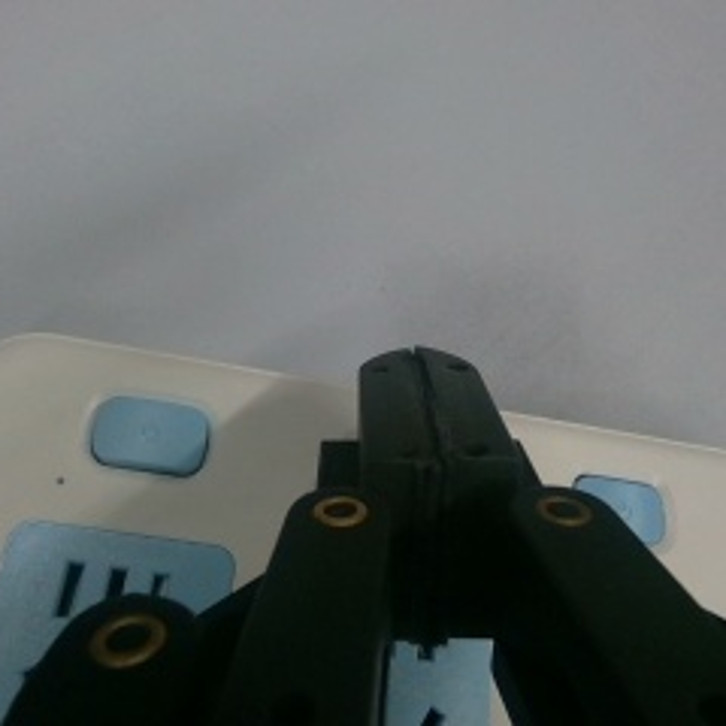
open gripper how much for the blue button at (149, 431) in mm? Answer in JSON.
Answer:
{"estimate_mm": 12}
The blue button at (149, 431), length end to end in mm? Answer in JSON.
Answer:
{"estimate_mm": 18}
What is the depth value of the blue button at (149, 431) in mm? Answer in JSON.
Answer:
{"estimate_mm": 107}
